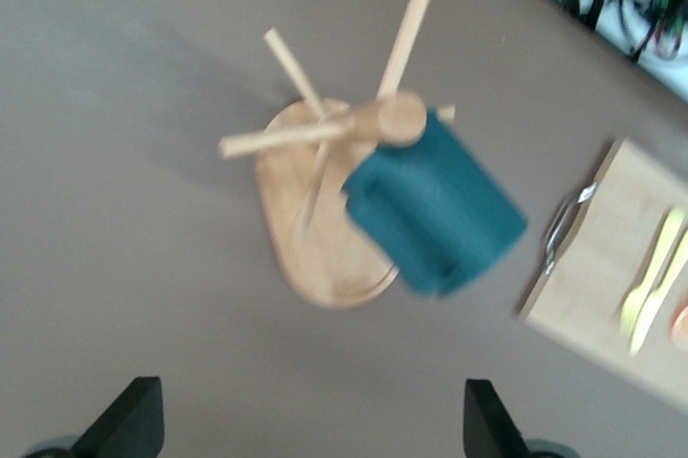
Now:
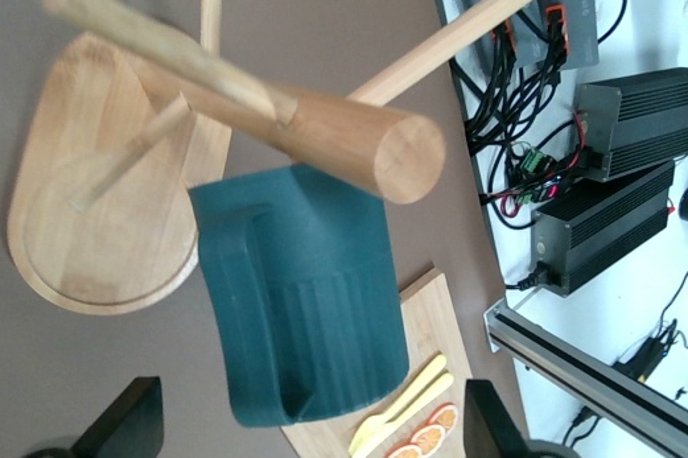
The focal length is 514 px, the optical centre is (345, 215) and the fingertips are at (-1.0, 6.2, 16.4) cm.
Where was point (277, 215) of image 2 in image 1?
[383, 177]
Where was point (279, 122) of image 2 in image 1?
[350, 132]
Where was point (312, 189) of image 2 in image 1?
[394, 152]
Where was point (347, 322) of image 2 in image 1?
[459, 214]
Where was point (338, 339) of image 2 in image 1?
[460, 225]
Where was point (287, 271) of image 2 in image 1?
[407, 203]
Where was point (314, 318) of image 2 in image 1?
[438, 220]
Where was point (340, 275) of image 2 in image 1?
[439, 189]
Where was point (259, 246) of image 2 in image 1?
[385, 198]
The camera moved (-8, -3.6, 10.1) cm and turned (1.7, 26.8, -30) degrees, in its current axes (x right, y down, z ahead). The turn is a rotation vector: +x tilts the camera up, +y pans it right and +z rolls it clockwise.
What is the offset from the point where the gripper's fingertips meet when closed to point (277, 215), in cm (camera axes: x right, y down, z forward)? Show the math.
Match in image 1: (383, 177)
Lens distortion: small
Without the rotation = (383, 177) rotated by (-1.7, -26.8, 30) degrees = (155, 150)
Disparity in x = 155 - 277 = -122 px
Pixels from centre = 155 - 345 = -190 px
Depth = (focal length · move right - pixels from centre · move ahead) / disparity = (514 · (-8) - (-190) · 10.1) / (-122) = (-4112 - (-1919)) / (-122) = -2193 / (-122) = 18.0 cm
Right of the camera = (x - centre x) · depth / focal length = (277 - 345) · 18.0 / 514 = -2.4 cm
Down from the camera = (y - centre y) · depth / focal length = (215 - 215) · 18.0 / 514 = 0.0 cm
Offset = (right, down, depth) - fingertips = (-2.4, 0.0, 18.0) - (-1.0, 6.2, 16.4) = (-1.4, -6.2, 1.6) cm
Between the fingers? no
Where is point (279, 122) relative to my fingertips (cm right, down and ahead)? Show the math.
Match in image 1: (350, 132)
Lens distortion: small
Without the rotation = (350, 132) rotated by (-1.7, -26.8, 30) degrees = (148, 89)
Disparity in x = 148 - 279 = -131 px
Pixels from centre = 148 - 345 = -197 px
Depth = (focal length · move right - pixels from centre · move ahead) / disparity = (514 · (-8) - (-197) · 10.1) / (-131) = (-4112 - (-1989.7)) / (-131) = -2122.3 / (-131) = 16.2 cm
Right of the camera = (x - centre x) · depth / focal length = (279 - 345) · 16.2 / 514 = -2.1 cm
Down from the camera = (y - centre y) · depth / focal length = (122 - 215) · 16.2 / 514 = -2.9 cm
Offset = (right, down, depth) - fingertips = (-2.1, -2.9, 16.2) - (-1.0, 6.2, 16.4) = (-1.1, -9.1, -0.2) cm
Between the fingers? no
